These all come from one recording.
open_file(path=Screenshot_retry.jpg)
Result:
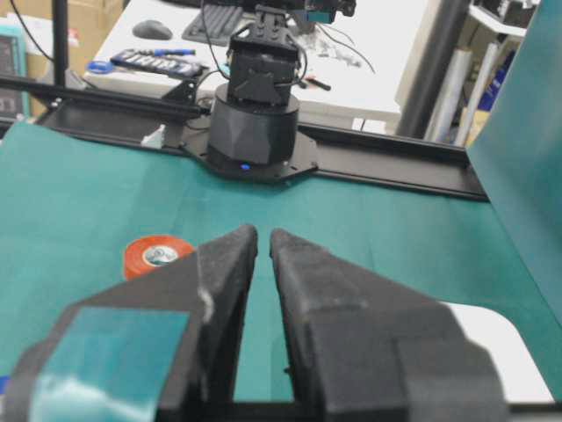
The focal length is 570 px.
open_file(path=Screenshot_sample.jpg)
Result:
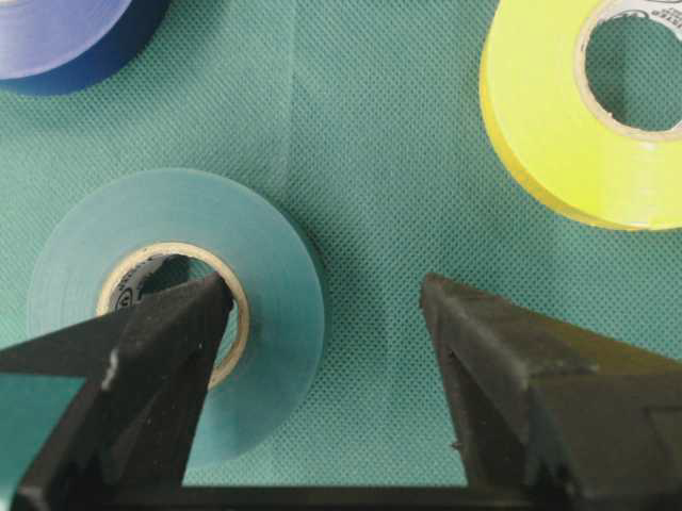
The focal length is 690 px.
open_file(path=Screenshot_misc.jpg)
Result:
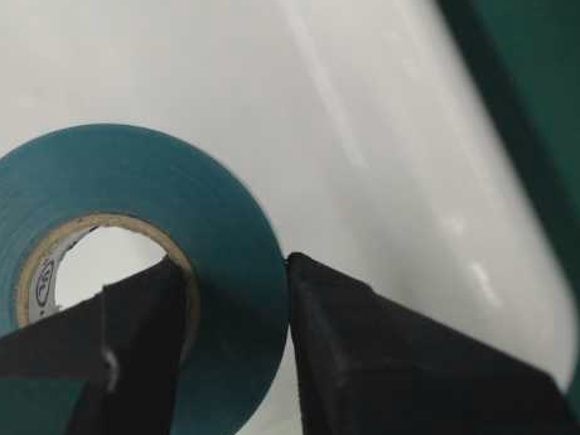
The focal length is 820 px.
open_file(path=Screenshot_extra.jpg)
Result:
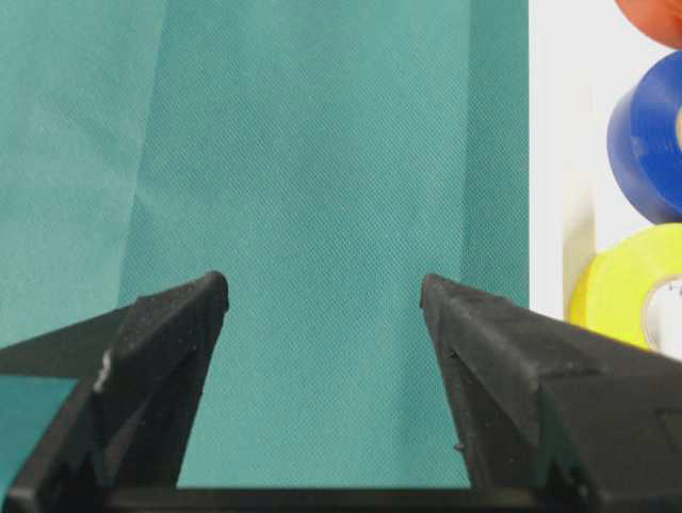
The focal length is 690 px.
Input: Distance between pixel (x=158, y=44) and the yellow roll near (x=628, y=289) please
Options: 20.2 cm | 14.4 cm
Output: 20.2 cm
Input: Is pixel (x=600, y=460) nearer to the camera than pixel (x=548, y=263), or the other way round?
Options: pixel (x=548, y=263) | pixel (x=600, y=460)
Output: pixel (x=600, y=460)
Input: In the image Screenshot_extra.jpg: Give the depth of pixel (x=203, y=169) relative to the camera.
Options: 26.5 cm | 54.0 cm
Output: 26.5 cm
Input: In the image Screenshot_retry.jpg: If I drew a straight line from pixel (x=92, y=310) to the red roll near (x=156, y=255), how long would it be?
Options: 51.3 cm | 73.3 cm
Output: 51.3 cm
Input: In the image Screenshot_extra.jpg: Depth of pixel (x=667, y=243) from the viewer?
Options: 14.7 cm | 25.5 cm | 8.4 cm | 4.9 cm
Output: 25.5 cm
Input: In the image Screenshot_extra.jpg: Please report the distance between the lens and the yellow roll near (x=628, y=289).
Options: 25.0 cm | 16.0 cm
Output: 25.0 cm
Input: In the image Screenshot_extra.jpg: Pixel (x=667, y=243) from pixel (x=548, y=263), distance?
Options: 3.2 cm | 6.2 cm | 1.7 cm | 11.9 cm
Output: 6.2 cm
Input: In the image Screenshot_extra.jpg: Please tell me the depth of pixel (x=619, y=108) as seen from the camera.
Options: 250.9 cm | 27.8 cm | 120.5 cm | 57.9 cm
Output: 27.8 cm
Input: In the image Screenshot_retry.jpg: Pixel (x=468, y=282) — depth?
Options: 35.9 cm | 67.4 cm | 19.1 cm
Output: 67.4 cm
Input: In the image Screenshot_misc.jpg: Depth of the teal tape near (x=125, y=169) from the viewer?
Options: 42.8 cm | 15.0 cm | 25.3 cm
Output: 15.0 cm
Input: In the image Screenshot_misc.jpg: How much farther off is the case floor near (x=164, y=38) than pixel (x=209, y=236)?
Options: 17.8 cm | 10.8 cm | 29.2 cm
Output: 10.8 cm
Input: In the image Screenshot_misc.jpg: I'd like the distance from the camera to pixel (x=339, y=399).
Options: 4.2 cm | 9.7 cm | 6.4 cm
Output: 9.7 cm
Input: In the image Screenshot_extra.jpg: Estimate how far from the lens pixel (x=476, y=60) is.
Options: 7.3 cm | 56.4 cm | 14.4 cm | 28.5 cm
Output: 28.5 cm
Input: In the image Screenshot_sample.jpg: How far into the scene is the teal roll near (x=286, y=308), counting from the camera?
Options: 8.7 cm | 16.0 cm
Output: 16.0 cm
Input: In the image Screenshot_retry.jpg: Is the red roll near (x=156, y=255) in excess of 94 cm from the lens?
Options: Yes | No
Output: No
